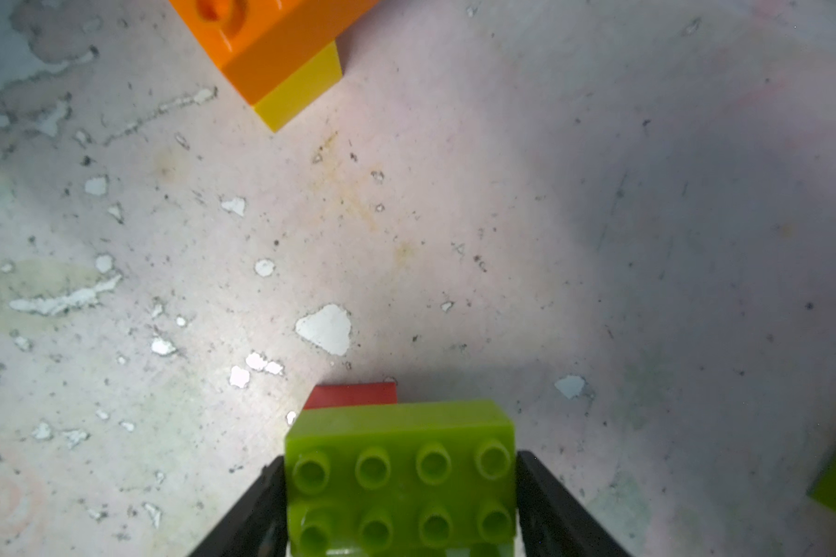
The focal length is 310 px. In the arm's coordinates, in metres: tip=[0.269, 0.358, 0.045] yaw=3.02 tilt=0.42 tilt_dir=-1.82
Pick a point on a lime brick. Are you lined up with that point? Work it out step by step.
Lime brick: at (399, 476)
Where the gripper would land: (397, 466)
Offset right in the image ≈ 0.001 m
Offset up in the image ≈ 0.003 m
Image right, in the arm's axes = (cos(yaw), sin(yaw)) = (cos(3.02), sin(3.02)) = (-0.993, 0.121)
Image up, in the arm's axes = (-sin(yaw), cos(yaw)) = (-0.121, -0.993)
Move = offset right × image right + offset up × image up = 0.001 × (-0.993, 0.121) + 0.003 × (-0.121, -0.993) = (-0.001, -0.003) m
Goal = tip + move = (0.269, 0.358) + (-0.001, -0.003) = (0.268, 0.355) m
Length of the move = √((-0.001)² + (-0.003)²) = 0.003 m
Lined up (within 0.02 m)? 0.003 < 0.02, so yes
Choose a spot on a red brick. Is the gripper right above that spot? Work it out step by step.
Red brick: at (355, 395)
Where the gripper would land: (397, 466)
Offset right in the image ≈ -0.014 m
Offset up in the image ≈ 0.011 m
Image right, in the arm's axes = (cos(yaw), sin(yaw)) = (cos(3.02), sin(3.02)) = (-0.993, 0.121)
Image up, in the arm's axes = (-sin(yaw), cos(yaw)) = (-0.121, -0.993)
Move = offset right × image right + offset up × image up = -0.014 × (-0.993, 0.121) + 0.011 × (-0.121, -0.993) = (0.013, -0.013) m
Goal = tip + move = (0.269, 0.358) + (0.013, -0.013) = (0.282, 0.345) m
Length of the move = √(0.013² + (-0.013)²) = 0.018 m
Lined up (within 0.02 m)? 0.018 < 0.02, so yes
